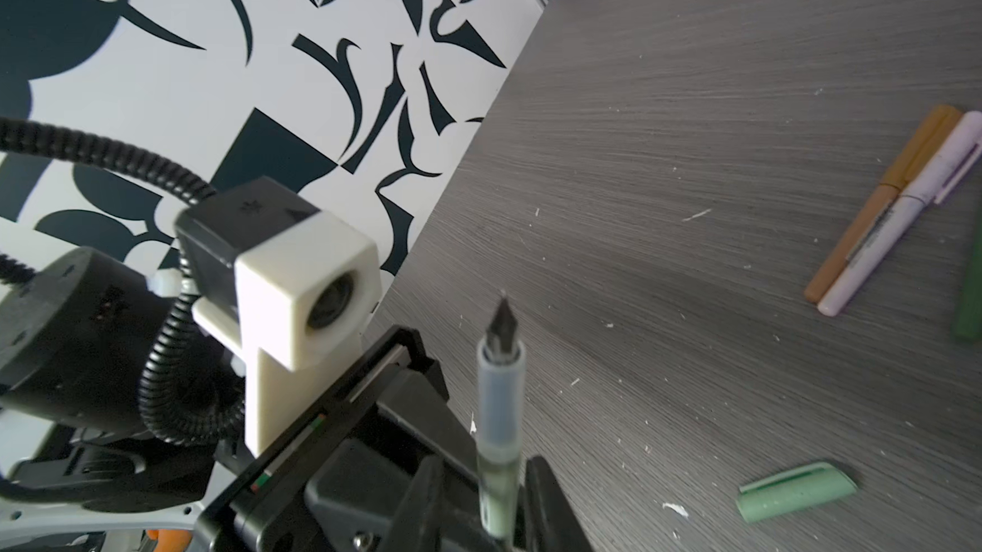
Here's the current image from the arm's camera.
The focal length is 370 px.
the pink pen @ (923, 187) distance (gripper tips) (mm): 309
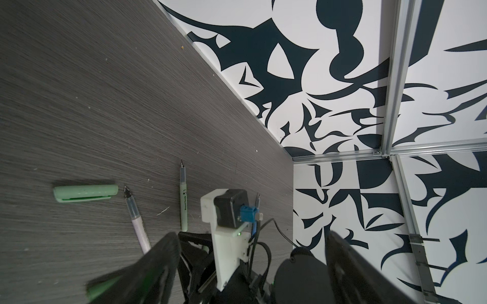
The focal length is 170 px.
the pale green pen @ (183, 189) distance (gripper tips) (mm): 255
